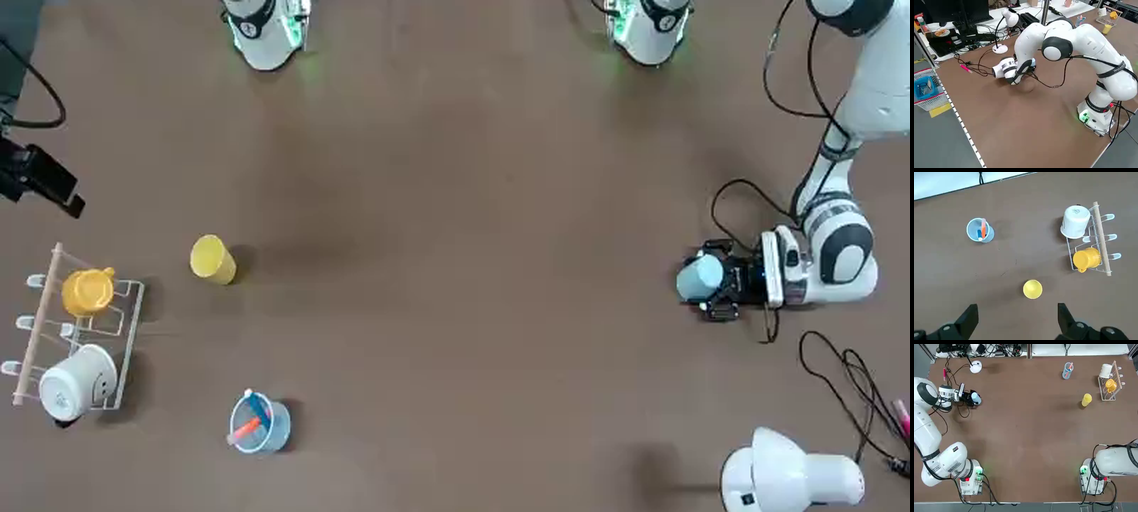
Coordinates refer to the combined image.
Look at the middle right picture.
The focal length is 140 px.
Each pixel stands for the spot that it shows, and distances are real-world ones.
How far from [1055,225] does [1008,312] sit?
0.452 meters

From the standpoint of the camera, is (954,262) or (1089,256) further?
(954,262)

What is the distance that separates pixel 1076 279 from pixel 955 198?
666mm

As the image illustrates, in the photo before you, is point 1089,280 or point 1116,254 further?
point 1089,280

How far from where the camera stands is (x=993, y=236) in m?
0.612

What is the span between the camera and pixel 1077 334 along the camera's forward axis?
86 millimetres

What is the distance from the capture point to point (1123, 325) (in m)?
0.617

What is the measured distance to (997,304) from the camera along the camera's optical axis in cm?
62.5

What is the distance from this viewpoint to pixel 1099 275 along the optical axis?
2.017 ft

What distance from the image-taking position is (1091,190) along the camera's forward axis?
60.4cm

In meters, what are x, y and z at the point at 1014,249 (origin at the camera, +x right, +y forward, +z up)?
(-0.055, 0.617, 0.034)

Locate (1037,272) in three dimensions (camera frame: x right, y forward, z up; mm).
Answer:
(50, 619, -71)

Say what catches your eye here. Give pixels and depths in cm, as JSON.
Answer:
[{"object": "yellow cup", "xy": [1033, 288], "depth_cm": 58.0}]

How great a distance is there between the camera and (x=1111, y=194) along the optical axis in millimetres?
603

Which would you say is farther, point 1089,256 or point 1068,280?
point 1068,280

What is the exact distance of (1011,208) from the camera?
61.2 centimetres

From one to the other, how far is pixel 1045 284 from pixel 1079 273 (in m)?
0.163

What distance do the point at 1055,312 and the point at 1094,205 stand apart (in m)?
0.471
